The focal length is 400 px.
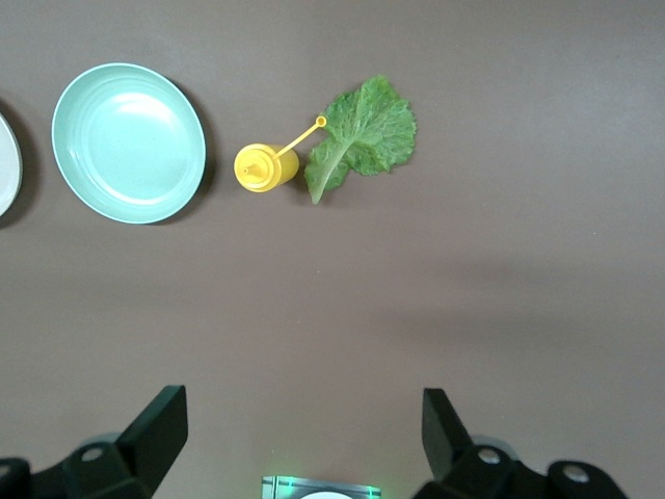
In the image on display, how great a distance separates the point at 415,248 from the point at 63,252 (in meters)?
0.503

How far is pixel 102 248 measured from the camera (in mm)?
573

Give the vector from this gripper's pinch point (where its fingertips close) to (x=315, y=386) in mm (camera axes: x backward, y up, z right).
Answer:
(-454, -147, -20)

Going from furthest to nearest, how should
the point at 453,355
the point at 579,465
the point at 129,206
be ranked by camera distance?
the point at 453,355 > the point at 129,206 > the point at 579,465

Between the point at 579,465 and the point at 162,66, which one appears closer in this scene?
the point at 579,465

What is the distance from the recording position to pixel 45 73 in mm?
516

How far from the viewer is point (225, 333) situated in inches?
23.62

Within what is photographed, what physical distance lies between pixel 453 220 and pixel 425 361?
0.215 metres

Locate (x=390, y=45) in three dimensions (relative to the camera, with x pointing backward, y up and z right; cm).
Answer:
(-49.5, 25.5, 6.8)

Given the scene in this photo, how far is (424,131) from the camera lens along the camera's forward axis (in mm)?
519

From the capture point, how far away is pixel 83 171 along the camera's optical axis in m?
0.532

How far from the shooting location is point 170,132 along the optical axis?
1.720 feet

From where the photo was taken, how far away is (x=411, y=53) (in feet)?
1.628

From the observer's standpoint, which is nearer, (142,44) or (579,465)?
(579,465)

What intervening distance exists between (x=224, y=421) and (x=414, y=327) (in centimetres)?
33.6

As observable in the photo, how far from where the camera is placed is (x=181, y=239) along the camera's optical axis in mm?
566

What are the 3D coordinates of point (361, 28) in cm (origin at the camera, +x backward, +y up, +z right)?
(-49.1, 27.4, 3.2)

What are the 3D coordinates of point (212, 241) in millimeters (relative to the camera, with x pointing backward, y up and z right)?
(-565, 14, -172)

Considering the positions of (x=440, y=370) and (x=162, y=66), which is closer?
(x=162, y=66)

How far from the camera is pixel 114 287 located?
58.8 centimetres

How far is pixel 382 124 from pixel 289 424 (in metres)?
0.474

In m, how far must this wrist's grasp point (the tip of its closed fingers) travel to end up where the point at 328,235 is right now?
0.402

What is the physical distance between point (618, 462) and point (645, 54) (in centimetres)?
59.8

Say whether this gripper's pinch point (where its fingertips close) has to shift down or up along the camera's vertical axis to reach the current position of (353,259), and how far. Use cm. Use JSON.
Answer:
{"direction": "up", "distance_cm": 4.9}

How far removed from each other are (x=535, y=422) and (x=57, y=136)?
79.4cm

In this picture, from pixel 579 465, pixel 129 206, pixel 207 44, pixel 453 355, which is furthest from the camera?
pixel 453 355

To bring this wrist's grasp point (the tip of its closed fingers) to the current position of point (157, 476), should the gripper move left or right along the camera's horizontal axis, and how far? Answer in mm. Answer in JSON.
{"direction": "left", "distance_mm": 45}
